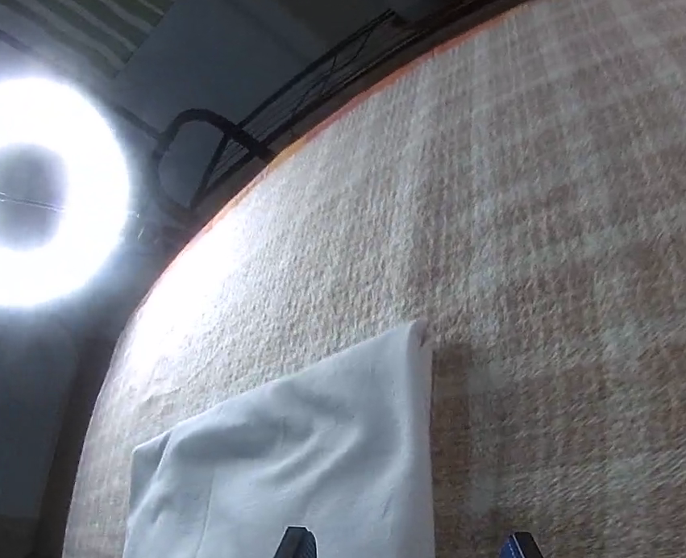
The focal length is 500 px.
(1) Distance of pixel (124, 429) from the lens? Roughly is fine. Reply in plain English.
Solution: Roughly 44 centimetres from the viewpoint.
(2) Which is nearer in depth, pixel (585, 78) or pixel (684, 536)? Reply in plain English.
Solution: Pixel (684, 536) sits closer.
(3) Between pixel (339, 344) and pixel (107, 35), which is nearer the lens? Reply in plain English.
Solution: Pixel (339, 344) is in front.
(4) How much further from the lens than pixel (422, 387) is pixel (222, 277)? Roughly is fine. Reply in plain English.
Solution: 23 centimetres behind.
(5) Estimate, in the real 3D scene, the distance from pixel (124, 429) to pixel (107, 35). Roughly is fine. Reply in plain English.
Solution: 76 centimetres
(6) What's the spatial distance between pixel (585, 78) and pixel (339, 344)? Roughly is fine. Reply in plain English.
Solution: Estimated: 17 centimetres.
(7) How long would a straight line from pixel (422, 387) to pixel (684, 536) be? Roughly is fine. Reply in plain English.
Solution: approx 10 centimetres
